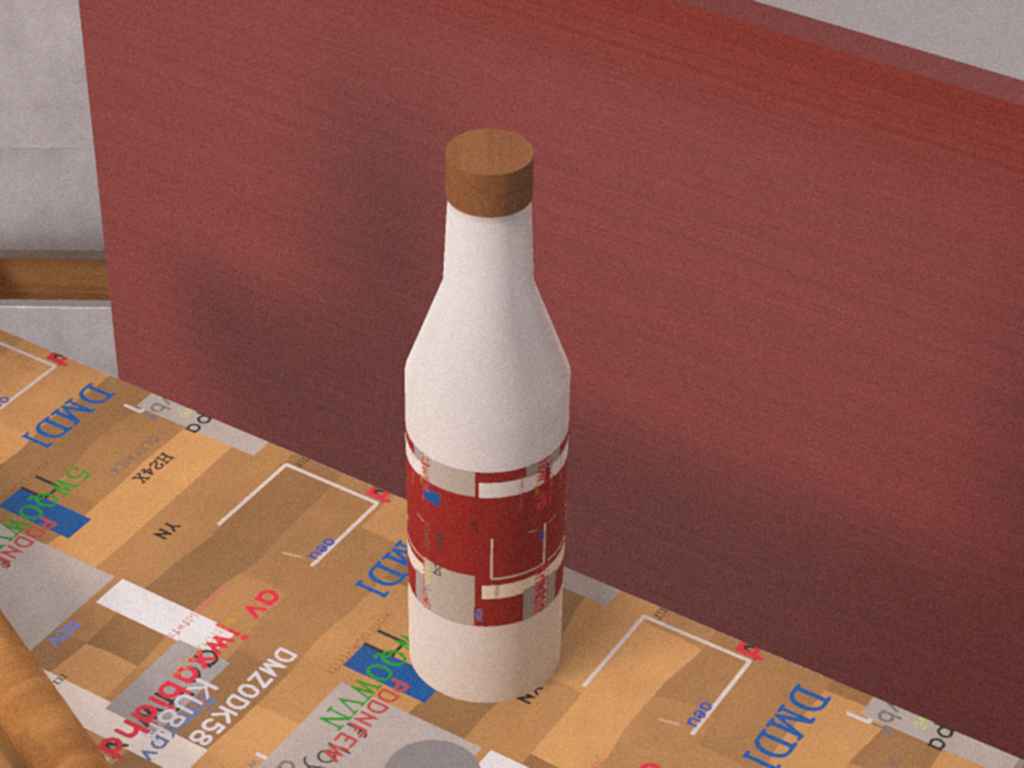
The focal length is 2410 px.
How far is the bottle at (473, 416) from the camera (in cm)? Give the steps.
Physical span ≈ 5.8 cm
Edge pixels: (406, 416), (568, 416)
Span in the image = 568 - 406 = 162 px
Distance from the camera = focal length · physical span / span in the image = 2410 · 5.8 / 162 = 86.3 cm
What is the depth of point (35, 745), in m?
0.882
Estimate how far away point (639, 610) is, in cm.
97.7
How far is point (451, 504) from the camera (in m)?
0.877
